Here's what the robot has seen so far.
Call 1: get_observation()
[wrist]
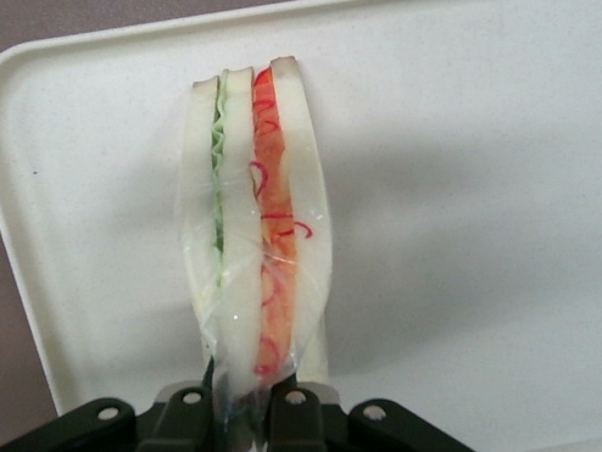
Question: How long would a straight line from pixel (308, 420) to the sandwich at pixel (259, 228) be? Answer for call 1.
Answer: 64 mm

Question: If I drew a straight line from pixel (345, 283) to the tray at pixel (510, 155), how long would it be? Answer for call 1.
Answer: 99 mm

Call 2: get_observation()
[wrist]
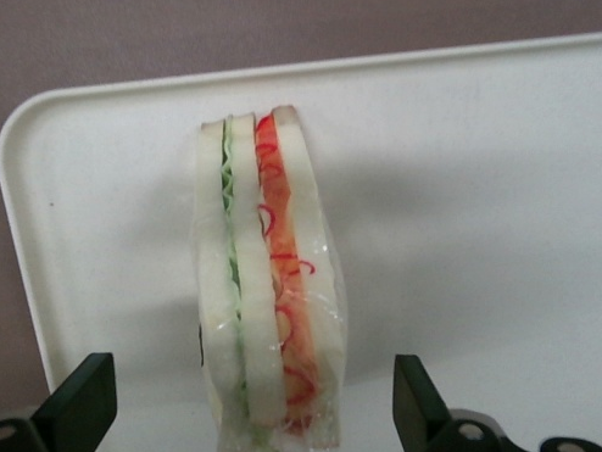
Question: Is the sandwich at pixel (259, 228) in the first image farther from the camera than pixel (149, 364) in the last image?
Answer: no

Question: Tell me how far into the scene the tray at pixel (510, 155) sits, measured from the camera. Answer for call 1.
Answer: 225 mm

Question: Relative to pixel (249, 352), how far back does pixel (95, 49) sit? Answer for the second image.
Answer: 61 mm

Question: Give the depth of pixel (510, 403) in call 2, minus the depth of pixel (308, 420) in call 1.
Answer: 169 mm

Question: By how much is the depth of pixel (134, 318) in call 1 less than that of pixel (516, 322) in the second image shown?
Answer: 39 mm

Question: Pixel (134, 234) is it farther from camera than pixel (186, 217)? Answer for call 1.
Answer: yes

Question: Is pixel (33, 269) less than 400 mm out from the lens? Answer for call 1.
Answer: yes

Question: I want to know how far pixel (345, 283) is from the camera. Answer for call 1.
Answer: 234 mm

